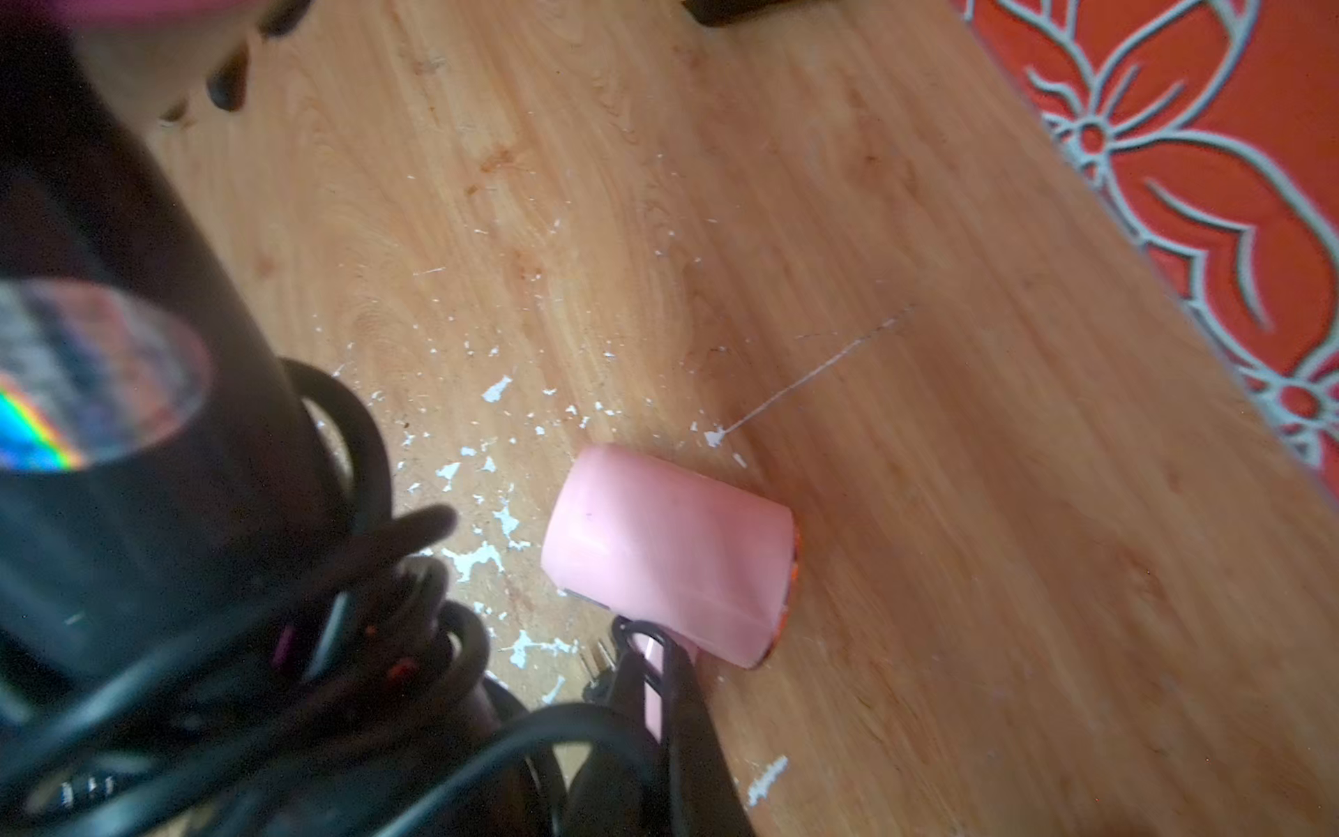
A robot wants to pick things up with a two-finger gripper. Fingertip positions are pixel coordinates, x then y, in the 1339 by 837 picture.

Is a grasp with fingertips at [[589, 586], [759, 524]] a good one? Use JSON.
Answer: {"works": false, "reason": "too_narrow"}

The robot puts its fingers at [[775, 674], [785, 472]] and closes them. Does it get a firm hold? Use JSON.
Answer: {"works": false, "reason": "slips"}

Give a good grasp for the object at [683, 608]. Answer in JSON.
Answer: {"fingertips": [[655, 657], [695, 462]]}

